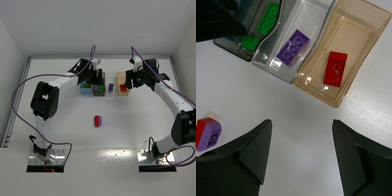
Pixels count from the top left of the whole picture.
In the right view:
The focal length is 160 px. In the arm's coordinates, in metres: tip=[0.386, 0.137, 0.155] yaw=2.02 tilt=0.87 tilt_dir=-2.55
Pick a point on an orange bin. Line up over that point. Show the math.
Orange bin: at (363, 24)
Going straight down, the gripper lands at: (317, 110)
Offset right in the image ≈ 0.086 m
Offset up in the image ≈ 0.160 m
Image right, in the arm's axes = (cos(yaw), sin(yaw)) = (cos(2.02), sin(2.02)) = (-0.434, 0.901)
Image up, in the arm's axes = (-sin(yaw), cos(yaw)) = (-0.901, -0.434)
Move = offset right × image right + offset up × image up = 0.086 × (-0.434, 0.901) + 0.160 × (-0.901, -0.434) = (-0.181, 0.008) m
New position = tip + move = (0.386, 0.137) + (-0.181, 0.008) = (0.205, 0.145) m
Distance to move = √((-0.181)² + 0.008²) = 0.181 m
Lined up to begin with (within 0.02 m)? 0.181 ≥ 0.02, so no
